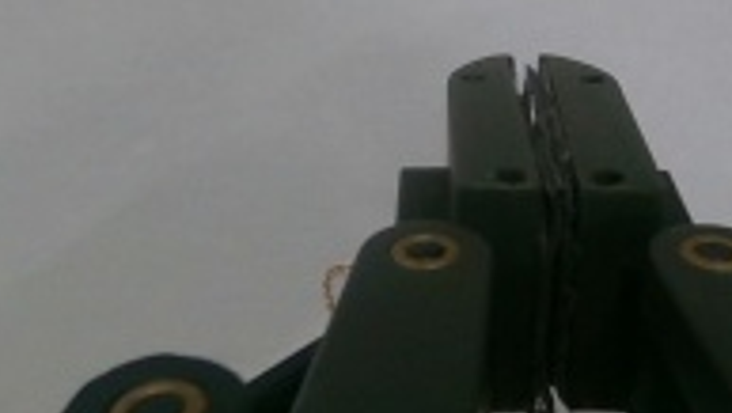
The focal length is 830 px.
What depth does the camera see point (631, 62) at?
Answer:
5.8 inches.
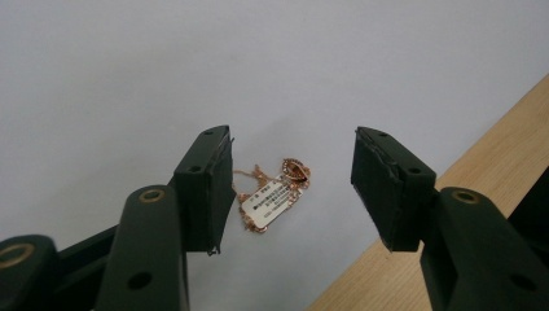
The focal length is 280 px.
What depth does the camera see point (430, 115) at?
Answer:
7.3 inches.
